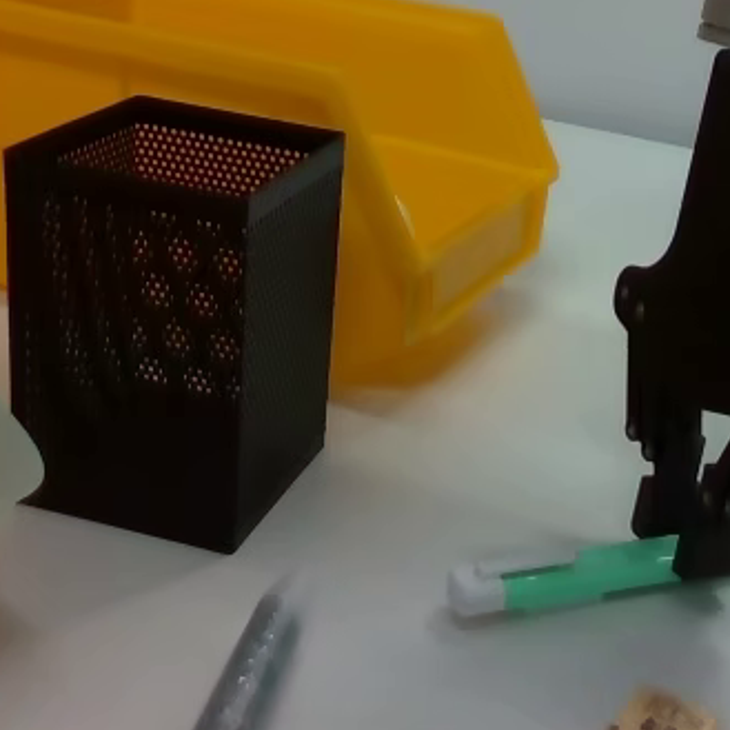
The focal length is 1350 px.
### what is distance of the pen holder located at <171, 227> to the camera
A rough figure will do.
36 cm.

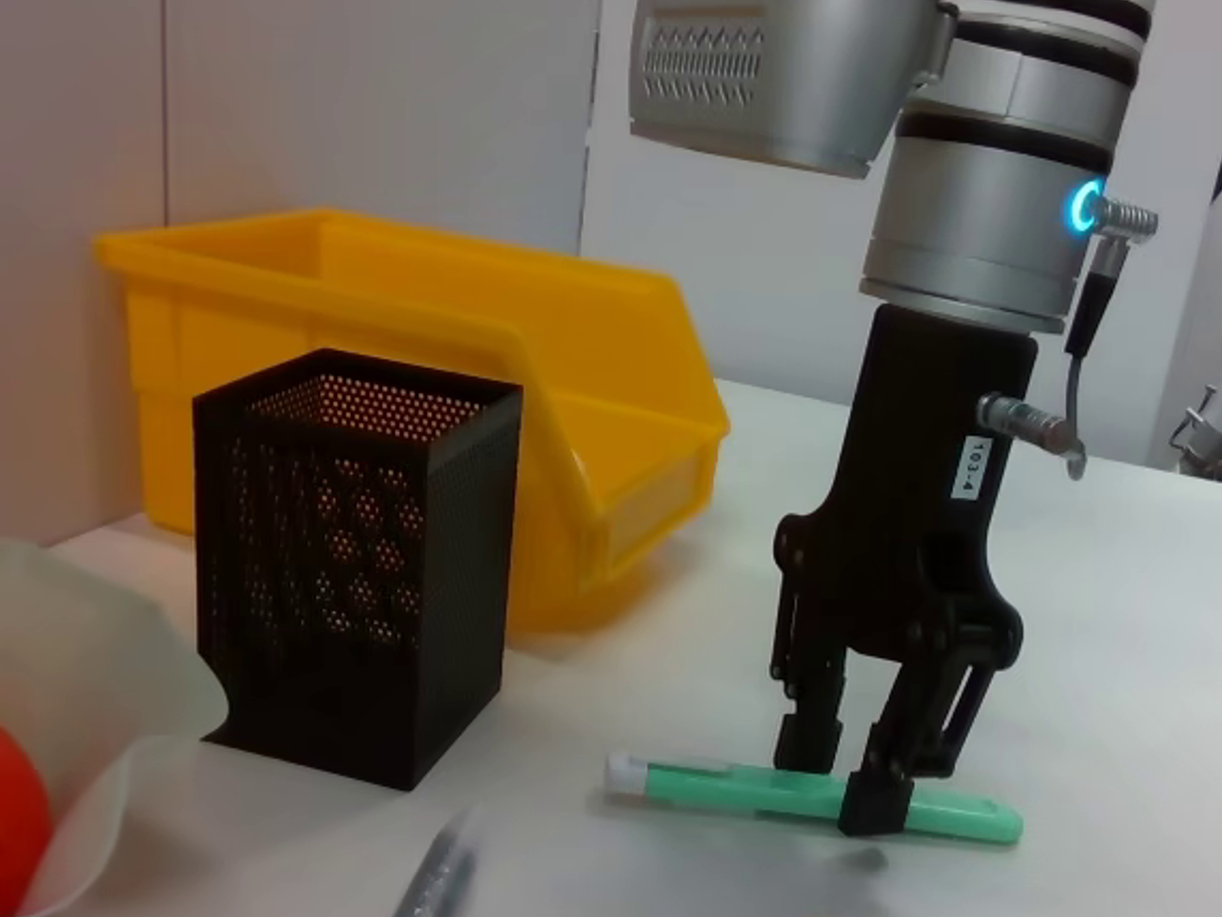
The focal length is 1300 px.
### what is distance of the pen holder located at <353, 475> to the camera
A rough figure will do.
36 cm.

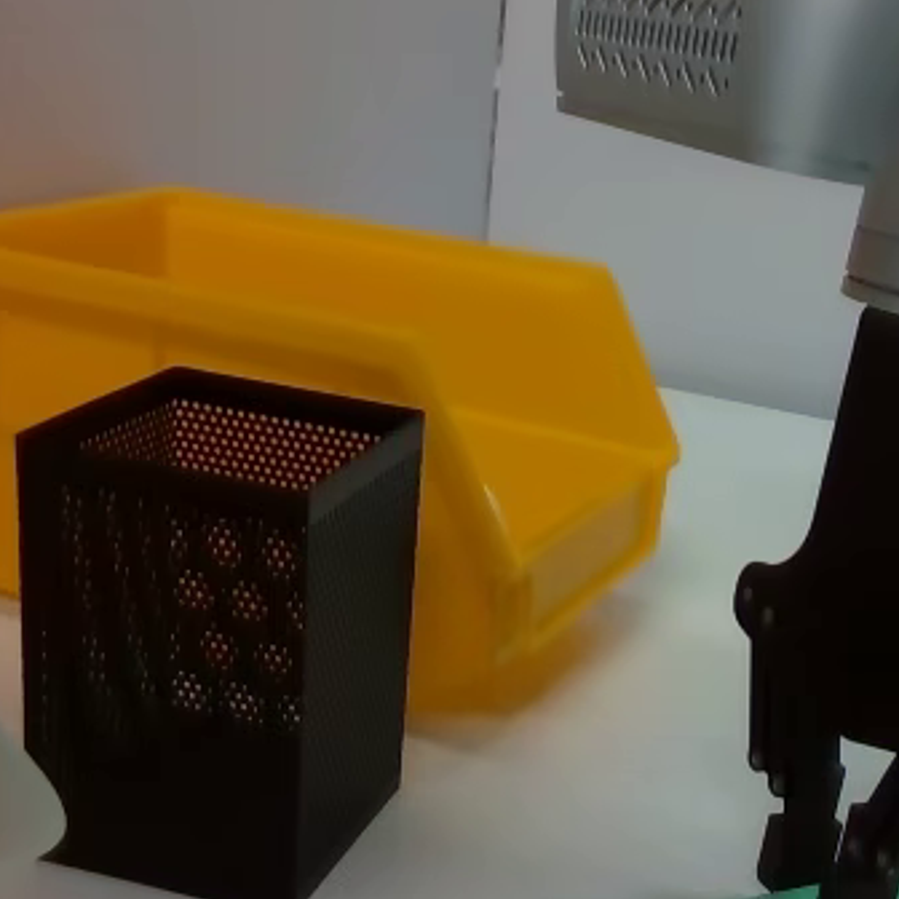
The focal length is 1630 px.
### what is distance of the pen holder located at <218, 525> to the camera
A rough figure will do.
36 cm.

